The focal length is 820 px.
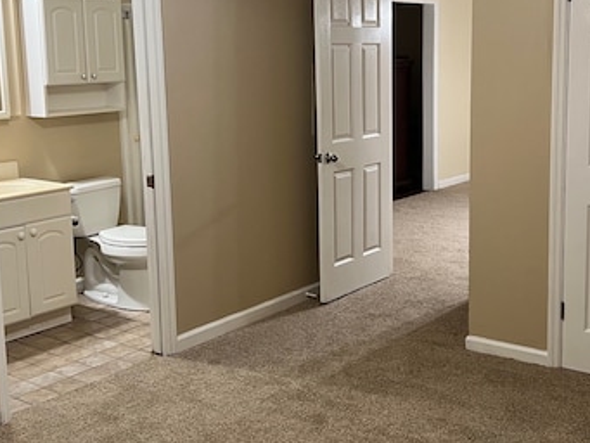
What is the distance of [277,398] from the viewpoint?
3.59 metres

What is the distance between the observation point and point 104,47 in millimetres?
5119

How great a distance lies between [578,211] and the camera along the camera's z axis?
363 centimetres

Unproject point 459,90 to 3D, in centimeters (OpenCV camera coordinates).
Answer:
(189, -150, 929)

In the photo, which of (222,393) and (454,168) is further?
(454,168)

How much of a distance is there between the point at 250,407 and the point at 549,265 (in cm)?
151

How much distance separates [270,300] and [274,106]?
111 centimetres

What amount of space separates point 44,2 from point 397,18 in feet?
15.5

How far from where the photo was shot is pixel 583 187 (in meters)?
3.60

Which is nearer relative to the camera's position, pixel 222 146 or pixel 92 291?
pixel 222 146

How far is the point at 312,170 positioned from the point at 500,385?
1840 millimetres

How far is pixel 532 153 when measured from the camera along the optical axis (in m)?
3.72

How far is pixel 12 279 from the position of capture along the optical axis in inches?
170

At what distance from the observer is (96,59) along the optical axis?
5.07 metres

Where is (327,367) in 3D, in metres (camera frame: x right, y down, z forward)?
(0.16, 0.69, 3.91)

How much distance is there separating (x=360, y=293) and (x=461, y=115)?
191 inches

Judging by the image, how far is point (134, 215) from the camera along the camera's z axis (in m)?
5.56

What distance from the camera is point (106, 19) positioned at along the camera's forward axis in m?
5.09

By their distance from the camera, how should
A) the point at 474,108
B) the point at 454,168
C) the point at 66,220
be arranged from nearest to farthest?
the point at 474,108
the point at 66,220
the point at 454,168

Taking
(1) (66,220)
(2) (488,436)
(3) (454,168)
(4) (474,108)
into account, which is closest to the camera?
(2) (488,436)

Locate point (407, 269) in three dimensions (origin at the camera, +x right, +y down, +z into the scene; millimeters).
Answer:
(776, 326, 5633)

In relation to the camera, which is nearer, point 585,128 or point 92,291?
point 585,128

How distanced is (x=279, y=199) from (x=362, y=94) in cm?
83
